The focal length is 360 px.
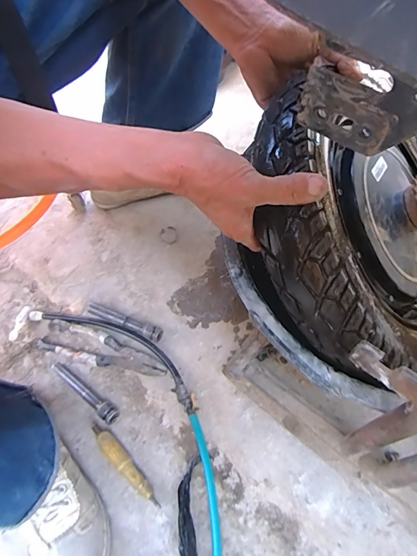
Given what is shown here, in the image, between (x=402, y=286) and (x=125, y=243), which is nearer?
(x=402, y=286)

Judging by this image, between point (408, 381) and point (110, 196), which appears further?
point (110, 196)

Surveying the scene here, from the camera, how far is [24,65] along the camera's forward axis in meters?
0.413

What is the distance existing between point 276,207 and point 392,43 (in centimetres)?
25.3

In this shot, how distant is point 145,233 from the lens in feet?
2.228

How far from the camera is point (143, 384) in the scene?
0.538 metres

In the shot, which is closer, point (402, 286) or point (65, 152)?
point (65, 152)

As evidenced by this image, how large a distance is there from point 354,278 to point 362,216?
0.080 m

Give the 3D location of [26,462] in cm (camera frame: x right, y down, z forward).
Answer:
(-14.0, 14.2, 28.1)

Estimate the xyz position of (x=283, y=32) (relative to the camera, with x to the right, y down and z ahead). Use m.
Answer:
(0.077, -0.255, 0.378)

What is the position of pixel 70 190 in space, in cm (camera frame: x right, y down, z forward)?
(-11.7, -7.5, 31.0)

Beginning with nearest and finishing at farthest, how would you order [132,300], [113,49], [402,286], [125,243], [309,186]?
[309,186] → [402,286] → [113,49] → [132,300] → [125,243]

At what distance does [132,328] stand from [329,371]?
1.023ft

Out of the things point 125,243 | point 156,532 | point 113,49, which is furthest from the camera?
point 125,243

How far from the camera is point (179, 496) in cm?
45.1

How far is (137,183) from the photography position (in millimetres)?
303

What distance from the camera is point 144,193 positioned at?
682mm

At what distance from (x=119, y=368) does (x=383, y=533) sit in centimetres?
40.1

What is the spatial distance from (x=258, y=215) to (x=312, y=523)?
37.7 cm

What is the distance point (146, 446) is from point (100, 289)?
0.264 m

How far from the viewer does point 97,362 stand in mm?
545

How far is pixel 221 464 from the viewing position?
0.483 meters

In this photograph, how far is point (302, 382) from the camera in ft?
1.713
